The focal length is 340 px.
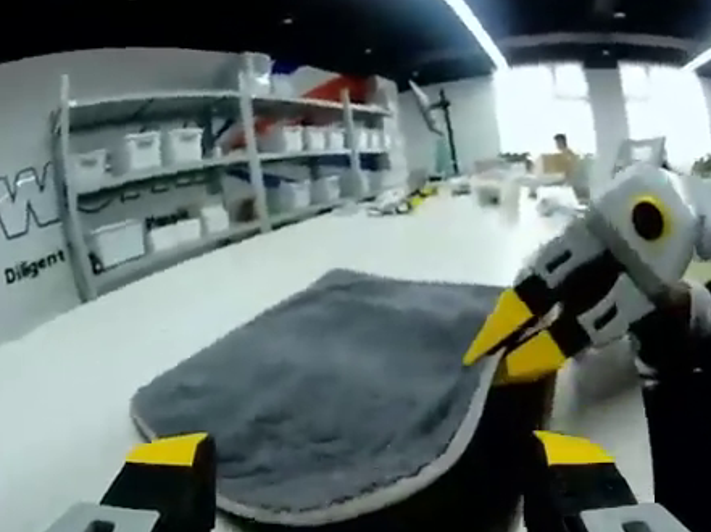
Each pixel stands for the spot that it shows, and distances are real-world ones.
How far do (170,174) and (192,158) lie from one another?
0.58 meters

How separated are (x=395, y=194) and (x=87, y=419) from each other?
1252 millimetres

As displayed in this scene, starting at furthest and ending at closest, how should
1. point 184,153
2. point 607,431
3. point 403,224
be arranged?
point 184,153
point 403,224
point 607,431

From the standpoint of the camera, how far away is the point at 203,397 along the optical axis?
256mm

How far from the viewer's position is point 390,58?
4.38m

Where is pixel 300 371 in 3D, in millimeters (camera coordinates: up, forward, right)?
(-88, 276, -47)

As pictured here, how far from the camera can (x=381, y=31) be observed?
3.43 metres

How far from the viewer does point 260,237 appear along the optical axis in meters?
1.25

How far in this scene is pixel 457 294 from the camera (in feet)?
1.21

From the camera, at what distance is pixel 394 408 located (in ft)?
0.69

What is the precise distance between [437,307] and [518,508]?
9.24 inches

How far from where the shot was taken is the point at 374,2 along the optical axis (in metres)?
2.73

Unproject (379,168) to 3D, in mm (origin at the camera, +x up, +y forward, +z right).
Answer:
(1452, 4947, 353)

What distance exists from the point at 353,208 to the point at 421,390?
135.4cm

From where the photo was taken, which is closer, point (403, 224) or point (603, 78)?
point (403, 224)

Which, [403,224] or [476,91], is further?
[476,91]

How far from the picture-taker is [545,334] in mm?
160

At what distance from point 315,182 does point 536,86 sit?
3936 mm

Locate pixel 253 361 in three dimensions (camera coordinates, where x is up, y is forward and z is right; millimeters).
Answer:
(-89, 305, -96)

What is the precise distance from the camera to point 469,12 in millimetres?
2688

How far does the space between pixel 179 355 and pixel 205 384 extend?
123mm

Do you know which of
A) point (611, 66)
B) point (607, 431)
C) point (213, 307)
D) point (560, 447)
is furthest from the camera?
point (611, 66)

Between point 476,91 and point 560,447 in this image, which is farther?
point 476,91
